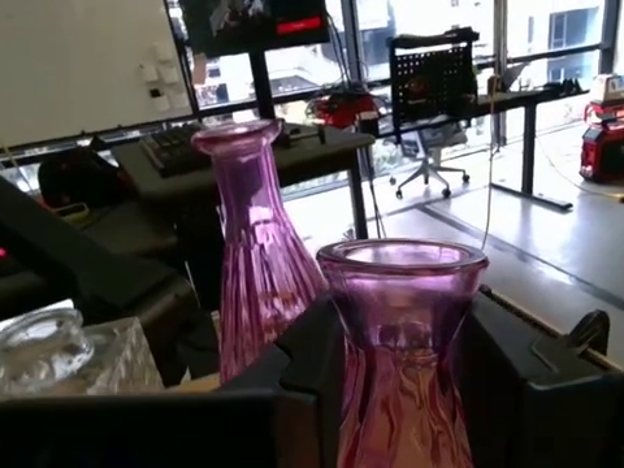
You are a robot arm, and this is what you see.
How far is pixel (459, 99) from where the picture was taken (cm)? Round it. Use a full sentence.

The camera sees pixel (459, 99) at a depth of 222cm.

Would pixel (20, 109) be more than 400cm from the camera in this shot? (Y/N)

N

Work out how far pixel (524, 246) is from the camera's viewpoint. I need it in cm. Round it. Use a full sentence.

From the lens, pixel (524, 246) is about 238cm away.

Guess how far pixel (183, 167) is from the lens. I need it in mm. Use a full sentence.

Pixel (183, 167) appears at a camera distance of 766mm.

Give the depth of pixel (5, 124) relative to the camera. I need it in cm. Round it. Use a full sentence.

The distance from the camera to pixel (5, 124) is 239cm.

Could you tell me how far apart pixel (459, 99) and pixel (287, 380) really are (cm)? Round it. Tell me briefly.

Straight-line distance, pixel (459, 99) to pixel (287, 380): 242cm.

